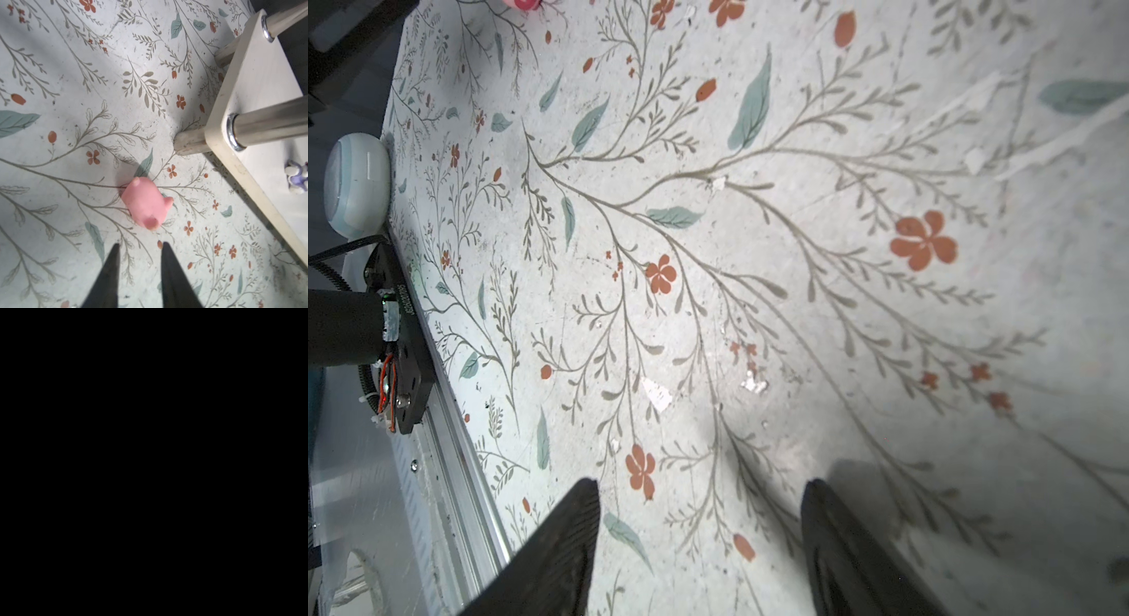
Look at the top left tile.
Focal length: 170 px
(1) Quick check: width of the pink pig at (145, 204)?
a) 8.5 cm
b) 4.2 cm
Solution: b) 4.2 cm
